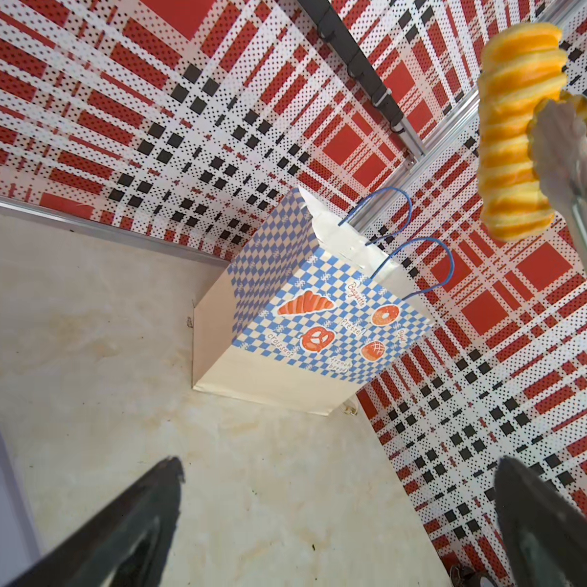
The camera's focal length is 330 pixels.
Q1. need width of the bag at (309, 314)
Say it as you would aloud.
A1. Thirty-seven centimetres.

Q2. The bag at (309, 314) — depth? Say it as you would aloud.
A2. Forty-five centimetres.

